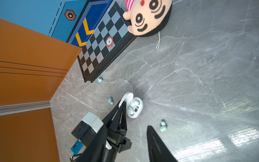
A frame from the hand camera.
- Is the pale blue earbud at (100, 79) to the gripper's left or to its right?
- Left.
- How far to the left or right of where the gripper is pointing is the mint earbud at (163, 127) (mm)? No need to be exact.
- Should be 108 millimeters right.
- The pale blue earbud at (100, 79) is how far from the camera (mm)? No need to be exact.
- Close to 419 millimeters.
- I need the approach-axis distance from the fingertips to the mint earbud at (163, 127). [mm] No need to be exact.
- Approx. 111 millimeters.
